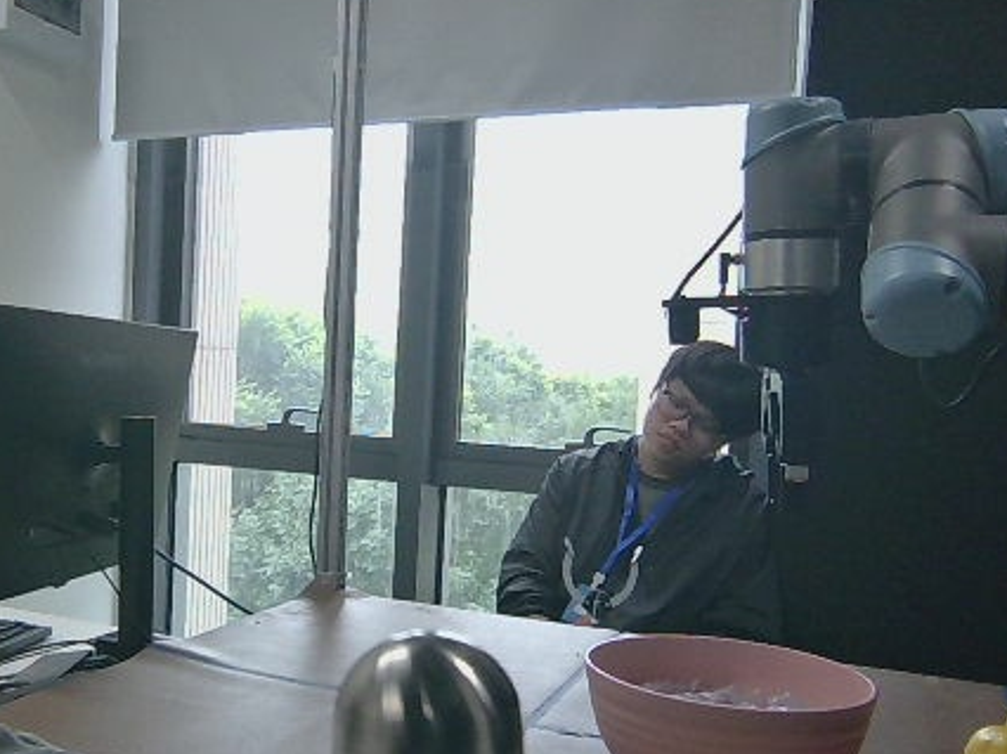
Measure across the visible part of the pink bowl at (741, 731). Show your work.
Real size: about 16.8 cm
Opposite edges: (596, 715), (859, 748)
Apparent size = sqrt((859 - 596)^2 + (748 - 715)^2) = 265 px
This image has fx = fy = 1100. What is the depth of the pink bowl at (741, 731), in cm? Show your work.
Depth = focal length * real size / apparent size = 1100 * 16.8 / 265 = 69.7 cm
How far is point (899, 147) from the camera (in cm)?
82.0
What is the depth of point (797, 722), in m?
0.692
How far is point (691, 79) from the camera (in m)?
2.406
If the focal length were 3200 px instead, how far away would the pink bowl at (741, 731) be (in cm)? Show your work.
Depth = focal length * real size / apparent size = 3200 * 16.8 / 265 = 202.9 cm
